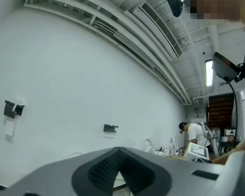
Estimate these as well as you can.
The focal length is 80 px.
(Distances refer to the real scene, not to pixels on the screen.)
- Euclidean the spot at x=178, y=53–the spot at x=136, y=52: 3.1 feet
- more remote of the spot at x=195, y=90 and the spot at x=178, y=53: the spot at x=195, y=90
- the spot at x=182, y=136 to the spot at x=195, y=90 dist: 7.6 feet
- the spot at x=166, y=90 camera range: 8.9 feet
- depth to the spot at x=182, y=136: 11.3 feet
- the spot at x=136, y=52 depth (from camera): 5.7 feet
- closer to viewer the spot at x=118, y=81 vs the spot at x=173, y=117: the spot at x=118, y=81
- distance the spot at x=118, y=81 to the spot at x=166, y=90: 6.9 feet
